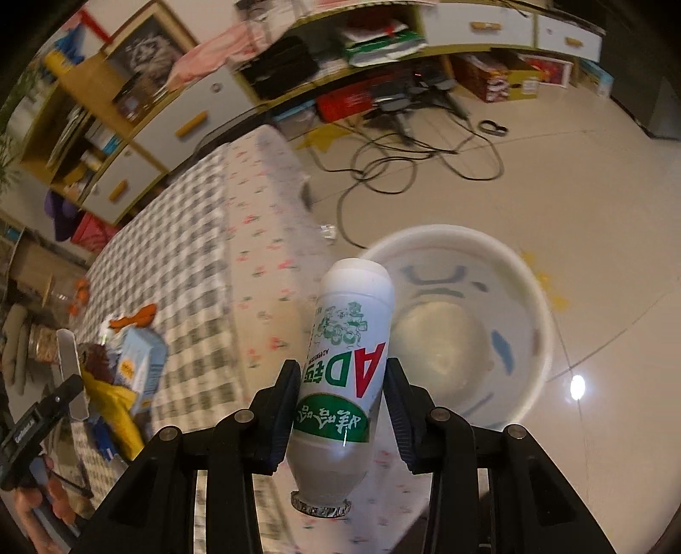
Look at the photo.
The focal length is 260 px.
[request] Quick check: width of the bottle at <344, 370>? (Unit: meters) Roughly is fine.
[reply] That'd be about 0.03 m.
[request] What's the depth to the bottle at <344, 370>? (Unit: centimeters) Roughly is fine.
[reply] Somewhere near 10 cm.
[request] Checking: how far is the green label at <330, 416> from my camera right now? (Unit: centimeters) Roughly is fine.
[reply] 9 cm, roughly.
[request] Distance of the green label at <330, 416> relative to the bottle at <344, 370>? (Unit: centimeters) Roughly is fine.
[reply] approx 2 cm
